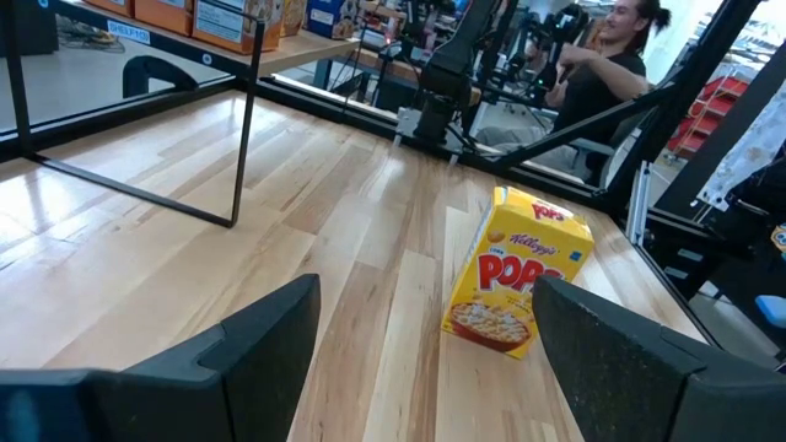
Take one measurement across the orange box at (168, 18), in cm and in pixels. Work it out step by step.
Physical size ≈ 4.6 cm
Edge pixels: (135, 18), (192, 18)
Size in pixels = 192 - 135 = 57 px
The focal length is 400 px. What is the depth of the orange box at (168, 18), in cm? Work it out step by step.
Depth = focal length × physical size / size in pixels = 400 × 4.6 / 57 = 32.3 cm
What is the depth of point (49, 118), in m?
0.397
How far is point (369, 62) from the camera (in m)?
1.728
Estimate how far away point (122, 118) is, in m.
0.476
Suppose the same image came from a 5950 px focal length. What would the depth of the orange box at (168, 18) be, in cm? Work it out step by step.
Depth = focal length × physical size / size in pixels = 5950 × 4.6 / 57 = 480.2 cm
